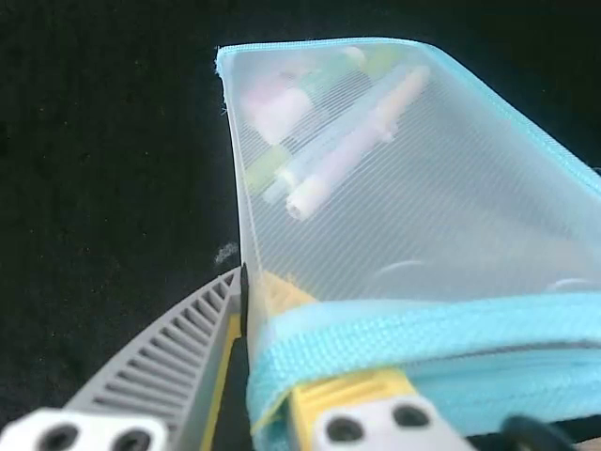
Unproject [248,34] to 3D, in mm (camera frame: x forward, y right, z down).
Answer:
(299, -36, -135)

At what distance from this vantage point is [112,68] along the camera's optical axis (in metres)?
0.298

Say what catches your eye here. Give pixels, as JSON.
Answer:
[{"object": "pouch", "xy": [404, 216]}]

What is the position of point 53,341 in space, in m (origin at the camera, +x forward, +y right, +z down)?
(0.280, -0.162, 0.075)

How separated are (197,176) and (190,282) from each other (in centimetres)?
7.2

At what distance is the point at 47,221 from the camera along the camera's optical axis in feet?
0.961

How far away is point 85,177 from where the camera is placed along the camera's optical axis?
11.52 inches

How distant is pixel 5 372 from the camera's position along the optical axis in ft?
0.893

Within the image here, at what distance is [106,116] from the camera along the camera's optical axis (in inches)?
11.64

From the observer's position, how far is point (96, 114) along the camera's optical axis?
296 millimetres

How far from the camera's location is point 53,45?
0.302 meters

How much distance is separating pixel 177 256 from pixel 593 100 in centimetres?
29.9

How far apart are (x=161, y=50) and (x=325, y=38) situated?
0.115 meters

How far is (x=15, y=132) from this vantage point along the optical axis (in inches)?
11.73

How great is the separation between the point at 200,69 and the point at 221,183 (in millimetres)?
82
